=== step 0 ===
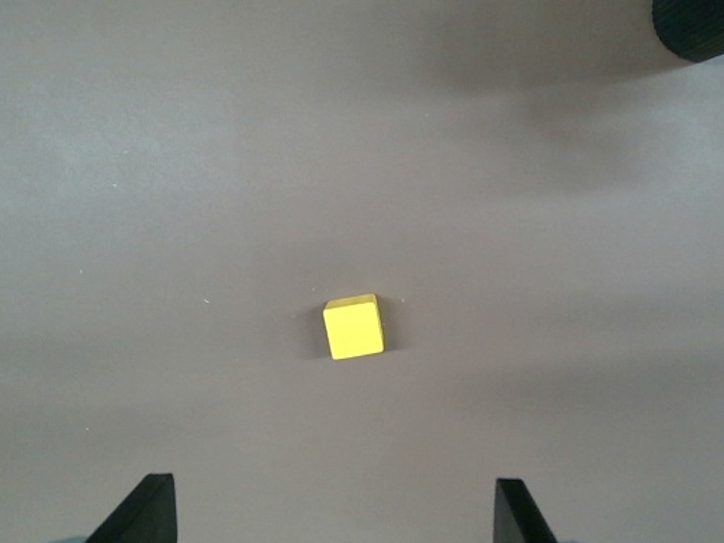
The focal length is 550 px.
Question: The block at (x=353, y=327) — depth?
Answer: From the lens, the block at (x=353, y=327) is about 50.8cm away.

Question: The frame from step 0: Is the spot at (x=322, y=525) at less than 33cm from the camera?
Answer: No

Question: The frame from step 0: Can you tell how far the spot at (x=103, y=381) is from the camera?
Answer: From the lens, the spot at (x=103, y=381) is about 57.5cm away.

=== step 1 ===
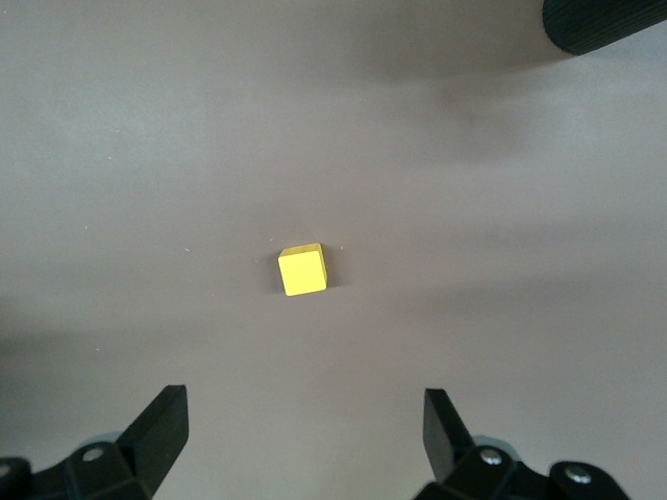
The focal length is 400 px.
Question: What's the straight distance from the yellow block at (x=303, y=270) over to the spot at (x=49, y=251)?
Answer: Between the yellow block at (x=303, y=270) and the spot at (x=49, y=251), the distance is 33.9cm.

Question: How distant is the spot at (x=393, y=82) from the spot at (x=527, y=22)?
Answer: The direct distance between the spot at (x=527, y=22) and the spot at (x=393, y=82) works out to 17.0cm.

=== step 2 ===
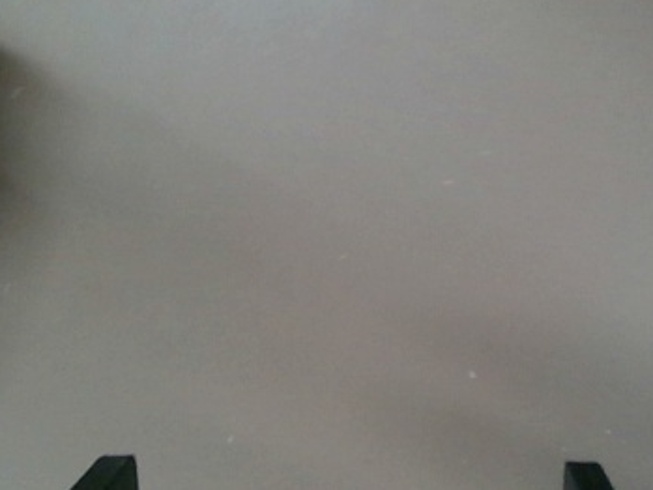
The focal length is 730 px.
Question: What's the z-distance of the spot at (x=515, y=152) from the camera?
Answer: The spot at (x=515, y=152) appears at a camera distance of 50.9cm.

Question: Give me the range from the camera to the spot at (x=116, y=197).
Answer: The distance from the camera to the spot at (x=116, y=197) comes out to 57.0cm.

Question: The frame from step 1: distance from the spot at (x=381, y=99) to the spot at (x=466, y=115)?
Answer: The distance from the spot at (x=381, y=99) to the spot at (x=466, y=115) is 10.5cm.

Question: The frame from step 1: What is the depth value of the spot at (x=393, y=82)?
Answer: The camera is separated from the spot at (x=393, y=82) by 47.8cm.

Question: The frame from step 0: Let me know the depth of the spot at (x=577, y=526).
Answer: The distance from the camera to the spot at (x=577, y=526) comes out to 58.2cm.

